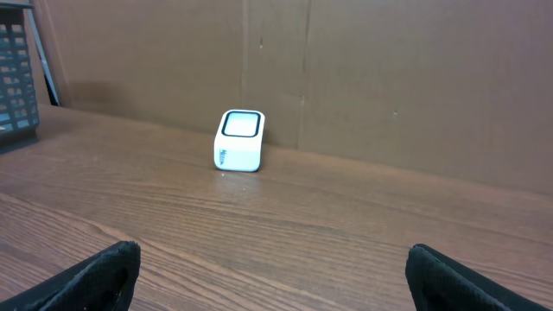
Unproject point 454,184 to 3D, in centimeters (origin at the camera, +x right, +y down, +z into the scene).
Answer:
(35.0, 5.9, 53.9)

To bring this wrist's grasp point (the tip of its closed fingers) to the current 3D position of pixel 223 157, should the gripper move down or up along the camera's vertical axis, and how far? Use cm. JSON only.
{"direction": "up", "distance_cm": 2.8}

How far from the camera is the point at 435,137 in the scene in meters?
0.548

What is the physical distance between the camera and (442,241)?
0.388 metres

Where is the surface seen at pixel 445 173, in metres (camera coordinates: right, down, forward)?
(0.349, 0.039, 0.567)

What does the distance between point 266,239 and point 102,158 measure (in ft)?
1.333

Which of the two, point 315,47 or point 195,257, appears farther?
point 315,47

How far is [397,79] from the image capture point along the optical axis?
534 millimetres

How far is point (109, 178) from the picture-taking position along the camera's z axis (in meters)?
0.499

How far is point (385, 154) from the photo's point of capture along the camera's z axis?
0.595 meters

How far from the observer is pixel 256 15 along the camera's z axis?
581 millimetres

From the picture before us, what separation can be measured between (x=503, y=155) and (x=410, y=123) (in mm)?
173

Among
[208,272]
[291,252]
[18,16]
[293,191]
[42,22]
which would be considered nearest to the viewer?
[208,272]

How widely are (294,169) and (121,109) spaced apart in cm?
57.8

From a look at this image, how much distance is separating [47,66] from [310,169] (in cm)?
89.0

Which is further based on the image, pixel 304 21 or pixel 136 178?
pixel 304 21

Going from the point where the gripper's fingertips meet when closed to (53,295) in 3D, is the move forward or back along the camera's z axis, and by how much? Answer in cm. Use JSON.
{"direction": "back", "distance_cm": 3.4}

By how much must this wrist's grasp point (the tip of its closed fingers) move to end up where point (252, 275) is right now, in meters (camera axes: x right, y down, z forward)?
(-0.024, 0.104, 0.226)

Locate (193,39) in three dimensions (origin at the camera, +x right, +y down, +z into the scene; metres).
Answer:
(-0.188, -0.269, 0.653)

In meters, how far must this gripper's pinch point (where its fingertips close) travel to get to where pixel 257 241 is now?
0.288

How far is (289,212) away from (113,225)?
0.249 m

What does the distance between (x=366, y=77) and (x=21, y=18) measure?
679 millimetres

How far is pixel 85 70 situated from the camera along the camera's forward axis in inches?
32.14

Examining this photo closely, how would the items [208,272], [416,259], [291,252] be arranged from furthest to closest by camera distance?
[291,252]
[208,272]
[416,259]

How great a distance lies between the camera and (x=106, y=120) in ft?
2.567

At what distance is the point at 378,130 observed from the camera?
0.582 metres

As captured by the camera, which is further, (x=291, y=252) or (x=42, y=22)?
(x=42, y=22)
